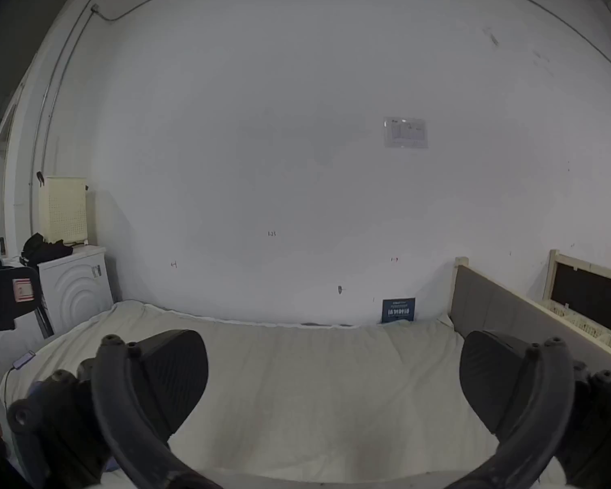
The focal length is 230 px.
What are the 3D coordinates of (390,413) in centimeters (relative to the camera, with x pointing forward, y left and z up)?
(52.5, -22.6, -49.8)

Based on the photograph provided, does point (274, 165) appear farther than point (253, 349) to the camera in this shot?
Yes

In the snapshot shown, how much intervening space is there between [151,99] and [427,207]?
5.896 feet

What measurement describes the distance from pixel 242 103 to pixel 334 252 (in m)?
0.910

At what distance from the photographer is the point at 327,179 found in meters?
1.055

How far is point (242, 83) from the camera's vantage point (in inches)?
39.86

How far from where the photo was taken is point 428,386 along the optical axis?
58.9 centimetres

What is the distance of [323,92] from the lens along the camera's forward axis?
97.6 centimetres

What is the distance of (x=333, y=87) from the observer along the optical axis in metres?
0.964

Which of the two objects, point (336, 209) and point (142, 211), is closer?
point (336, 209)

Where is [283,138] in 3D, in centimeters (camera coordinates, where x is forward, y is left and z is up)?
(104.5, 11.9, 51.2)

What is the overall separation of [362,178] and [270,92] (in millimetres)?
655

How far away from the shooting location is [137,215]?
124.7 centimetres

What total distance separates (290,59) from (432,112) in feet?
2.641

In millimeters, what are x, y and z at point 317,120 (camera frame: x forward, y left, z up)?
(1009, -45, 597)

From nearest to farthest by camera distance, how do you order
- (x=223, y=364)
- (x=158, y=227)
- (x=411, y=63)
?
1. (x=223, y=364)
2. (x=411, y=63)
3. (x=158, y=227)

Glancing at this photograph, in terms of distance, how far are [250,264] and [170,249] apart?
1.731 feet

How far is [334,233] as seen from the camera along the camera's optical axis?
109.7cm

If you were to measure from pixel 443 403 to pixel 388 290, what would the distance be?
2.150ft

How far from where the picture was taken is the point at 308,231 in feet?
3.644

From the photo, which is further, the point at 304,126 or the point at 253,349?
the point at 304,126

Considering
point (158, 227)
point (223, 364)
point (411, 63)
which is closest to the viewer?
point (223, 364)

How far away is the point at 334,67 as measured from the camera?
93.9cm
